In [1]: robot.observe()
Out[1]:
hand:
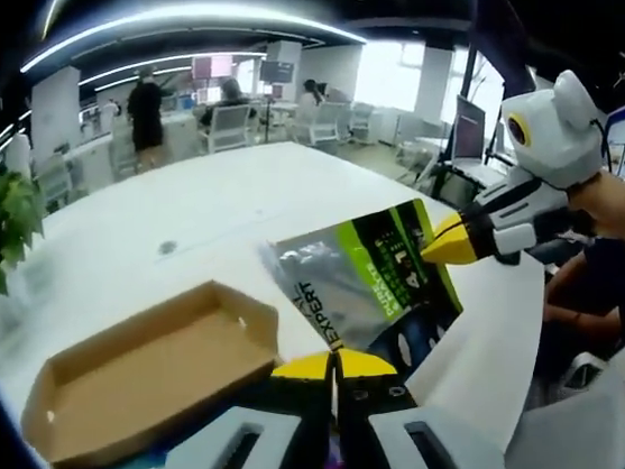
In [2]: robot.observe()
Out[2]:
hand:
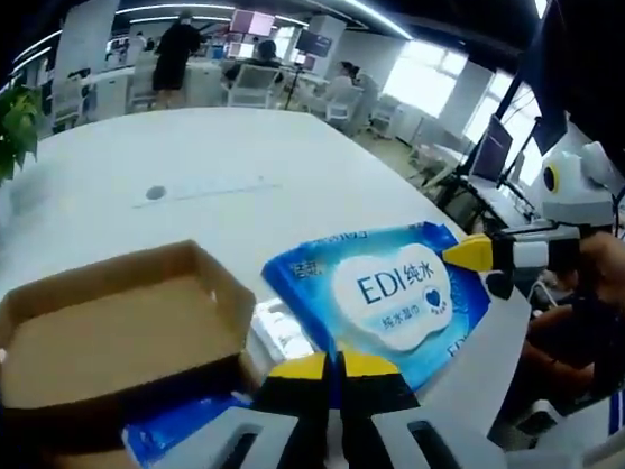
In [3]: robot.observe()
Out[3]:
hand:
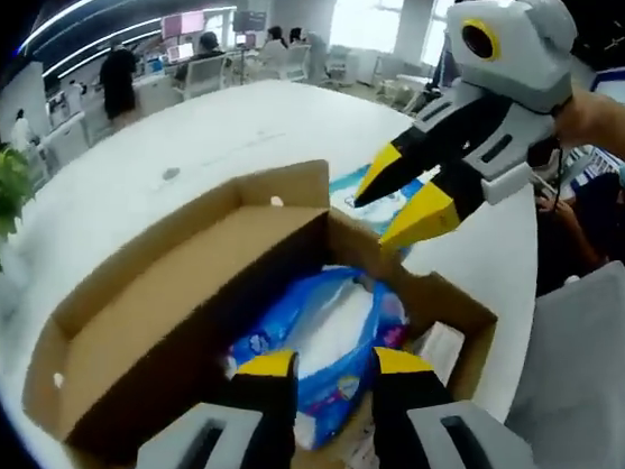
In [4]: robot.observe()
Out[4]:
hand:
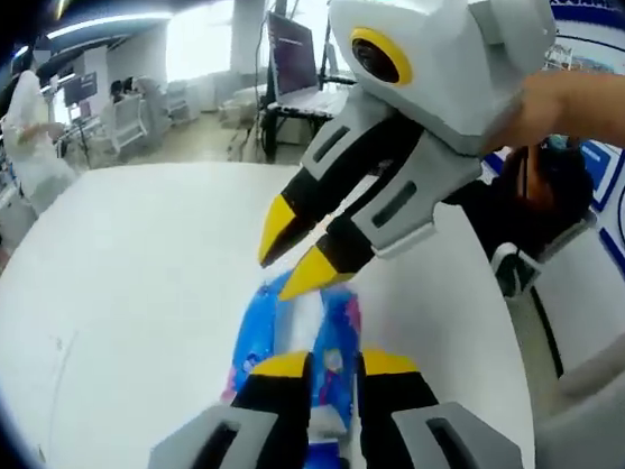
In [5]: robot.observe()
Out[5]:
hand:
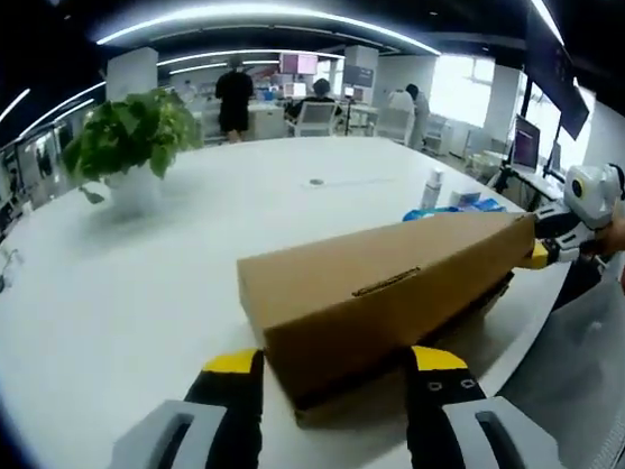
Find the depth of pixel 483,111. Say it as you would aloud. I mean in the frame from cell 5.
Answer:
three thousand four hundred ninety-five millimetres
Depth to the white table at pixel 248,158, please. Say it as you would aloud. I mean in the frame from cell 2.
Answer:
five hundred twenty-three millimetres
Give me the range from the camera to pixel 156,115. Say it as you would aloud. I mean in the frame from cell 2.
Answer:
six hundred twenty-six millimetres
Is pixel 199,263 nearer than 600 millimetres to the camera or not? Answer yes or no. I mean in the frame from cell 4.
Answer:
yes
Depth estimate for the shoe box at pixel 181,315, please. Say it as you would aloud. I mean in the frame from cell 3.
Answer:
one hundred seventeen millimetres
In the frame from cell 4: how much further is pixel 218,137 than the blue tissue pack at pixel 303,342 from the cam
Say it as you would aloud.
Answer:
two thousand seven hundred fifty-five millimetres
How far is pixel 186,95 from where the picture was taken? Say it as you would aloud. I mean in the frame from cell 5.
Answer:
four thousand one hundred eighteen millimetres
